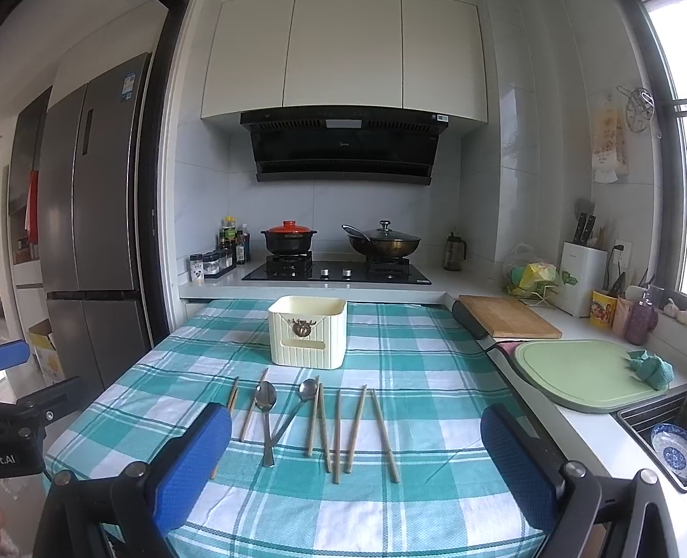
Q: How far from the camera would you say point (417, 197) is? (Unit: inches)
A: 61.7 inches
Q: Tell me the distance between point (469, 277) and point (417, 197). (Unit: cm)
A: 52.6 centimetres
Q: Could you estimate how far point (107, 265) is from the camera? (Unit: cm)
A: 102.3 centimetres
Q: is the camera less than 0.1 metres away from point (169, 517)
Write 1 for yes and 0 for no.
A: 1
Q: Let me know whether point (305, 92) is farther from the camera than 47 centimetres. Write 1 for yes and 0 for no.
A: 1
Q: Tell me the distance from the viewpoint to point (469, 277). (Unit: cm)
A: 132.8 centimetres
